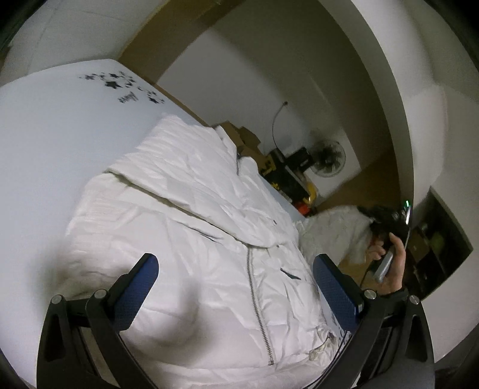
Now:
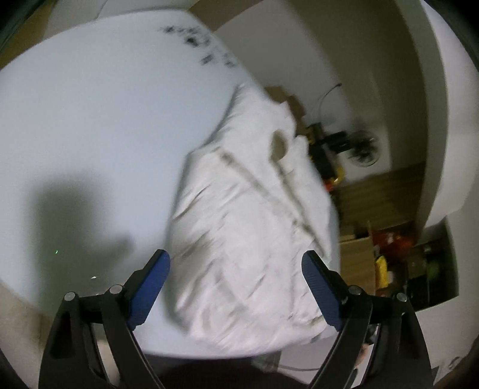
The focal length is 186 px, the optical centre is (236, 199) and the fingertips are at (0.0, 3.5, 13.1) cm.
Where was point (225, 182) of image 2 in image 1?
[117, 205]
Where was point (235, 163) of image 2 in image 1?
[131, 182]
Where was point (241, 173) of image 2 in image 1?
[144, 193]
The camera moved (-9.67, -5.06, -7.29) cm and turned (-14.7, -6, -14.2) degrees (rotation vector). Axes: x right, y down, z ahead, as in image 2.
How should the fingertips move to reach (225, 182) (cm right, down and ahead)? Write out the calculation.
Match in image 1: (117, 205)
Lens distortion: too large to triangulate
Estimated depth ≈ 26.6 cm
Right of the camera = (x − centre x) × depth ÷ focal length = (225 − 236) × 26.6 ÷ 186 = -1.6 cm
Down from the camera = (y − centre y) × depth ÷ focal length = (182 − 199) × 26.6 ÷ 186 = -2.4 cm
Offset = (right, down, depth) − fingertips = (-1.6, -2.4, 26.6) − (0.0, 3.5, 13.1) = (-1.6, -5.9, 13.5) cm
Between the fingers? no
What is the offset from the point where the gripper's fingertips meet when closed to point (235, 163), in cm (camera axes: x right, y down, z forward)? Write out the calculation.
Match in image 1: (131, 182)
Lens distortion: too large to triangulate
Estimated depth ≈ 29.1 cm
Right of the camera = (x − centre x) × depth ÷ focal length = (235 − 236) × 29.1 ÷ 186 = -0.2 cm
Down from the camera = (y − centre y) × depth ÷ focal length = (163 − 199) × 29.1 ÷ 186 = -5.6 cm
Offset = (right, down, depth) − fingertips = (-0.2, -5.6, 29.1) − (0.0, 3.5, 13.1) = (-0.2, -9.1, 16.0) cm
Between the fingers? no
